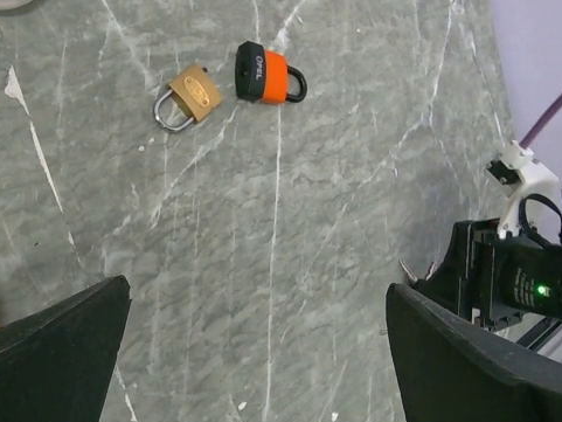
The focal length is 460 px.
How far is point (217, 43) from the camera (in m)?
0.387
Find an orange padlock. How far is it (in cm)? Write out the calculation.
Position in the image: (264, 70)
Edges: (268, 102), (273, 53)
Size in pixels = sqrt((273 - 268)**2 + (102 - 53)**2) = 49 px
Real size ~ 4.2 cm
Distance from the camera = focal length * real size / size in pixels = 460 * 4.2 / 49 = 39.4 cm
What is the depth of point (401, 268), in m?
0.503
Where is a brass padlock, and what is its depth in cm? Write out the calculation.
Position in the image: (194, 90)
Edges: (158, 123), (211, 80)
Size in pixels = sqrt((211 - 158)**2 + (123 - 80)**2) = 68 px
Real size ~ 5.5 cm
Distance from the camera = focal length * real size / size in pixels = 460 * 5.5 / 68 = 37.2 cm
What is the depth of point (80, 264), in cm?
32.2
